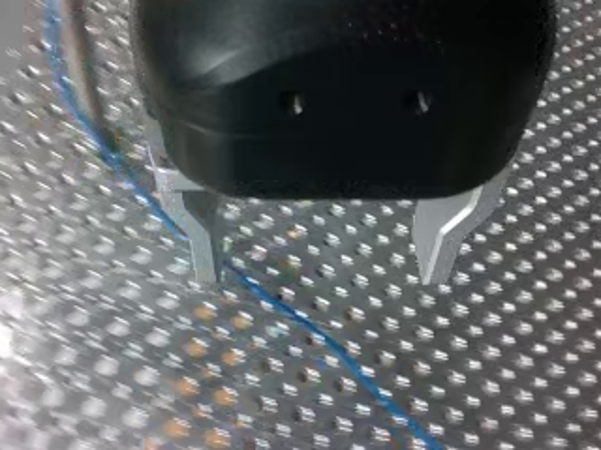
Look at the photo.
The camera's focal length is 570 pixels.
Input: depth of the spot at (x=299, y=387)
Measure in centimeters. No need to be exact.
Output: 30 centimeters
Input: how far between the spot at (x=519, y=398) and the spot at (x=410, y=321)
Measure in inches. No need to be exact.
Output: 3 inches
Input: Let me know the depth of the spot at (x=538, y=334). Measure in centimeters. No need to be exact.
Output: 34 centimeters
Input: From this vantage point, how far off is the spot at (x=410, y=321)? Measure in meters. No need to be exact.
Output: 0.32 meters
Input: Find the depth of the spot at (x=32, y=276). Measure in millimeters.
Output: 287 millimeters
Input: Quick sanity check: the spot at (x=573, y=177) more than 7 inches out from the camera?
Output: yes
